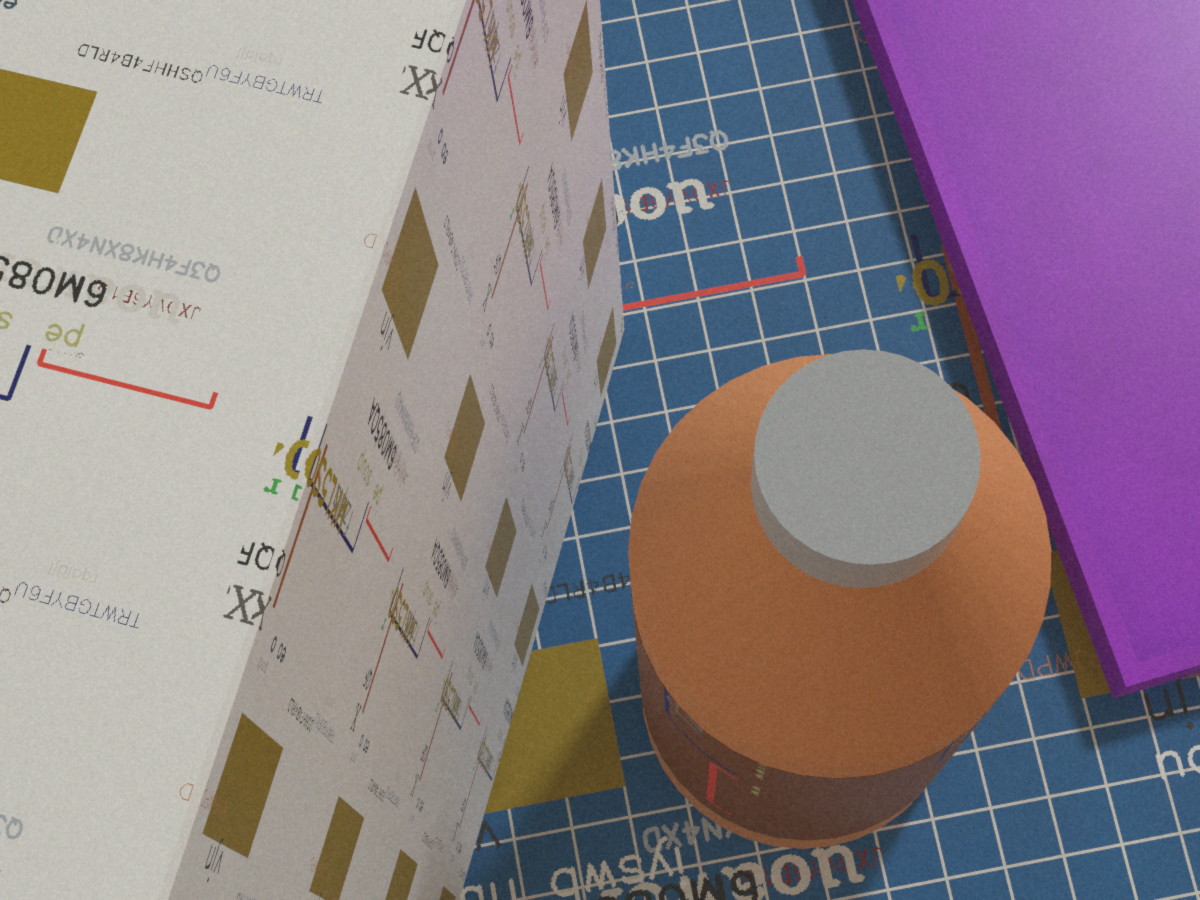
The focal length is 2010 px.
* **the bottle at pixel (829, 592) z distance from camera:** 28.2 cm
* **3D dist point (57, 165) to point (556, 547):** 21.7 cm
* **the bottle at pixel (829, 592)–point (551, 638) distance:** 15.5 cm
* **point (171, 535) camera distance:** 20.9 cm
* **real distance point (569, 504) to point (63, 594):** 22.8 cm
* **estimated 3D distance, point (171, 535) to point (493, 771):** 21.6 cm
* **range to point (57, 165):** 22.2 cm
